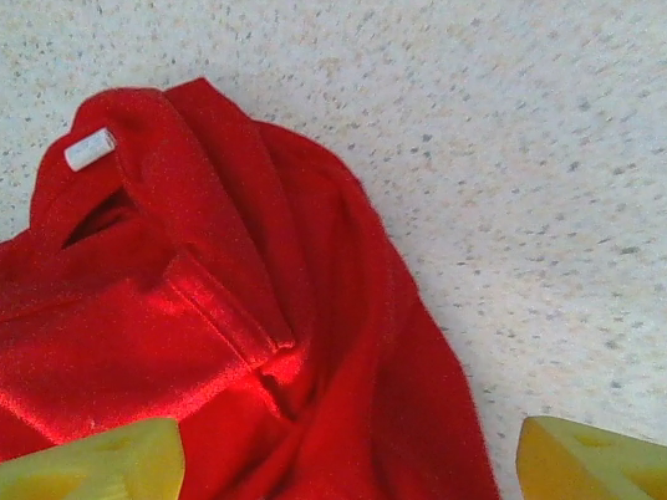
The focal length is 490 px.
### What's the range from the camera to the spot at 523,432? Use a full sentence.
The range from the camera to the spot at 523,432 is 8.9 cm.

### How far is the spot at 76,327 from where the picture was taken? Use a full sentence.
In camera coordinates, the spot at 76,327 has a depth of 15.0 cm.

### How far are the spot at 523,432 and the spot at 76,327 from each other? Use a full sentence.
The spot at 76,327 lies at a distance from the spot at 523,432 of about 13.0 cm.

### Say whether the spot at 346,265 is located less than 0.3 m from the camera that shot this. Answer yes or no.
Yes.

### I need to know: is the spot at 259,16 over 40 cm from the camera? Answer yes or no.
No.

